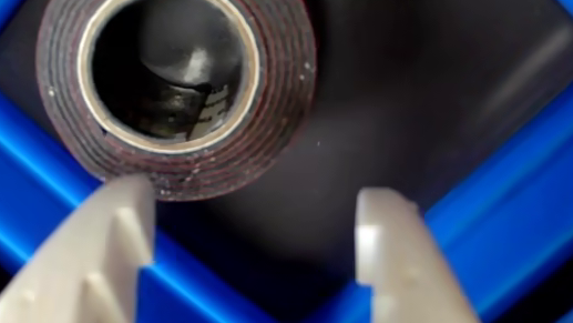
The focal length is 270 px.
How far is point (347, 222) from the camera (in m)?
0.159
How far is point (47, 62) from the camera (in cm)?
11.4
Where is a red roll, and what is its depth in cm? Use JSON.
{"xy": [280, 59], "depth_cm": 11.3}
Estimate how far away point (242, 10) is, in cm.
10.8
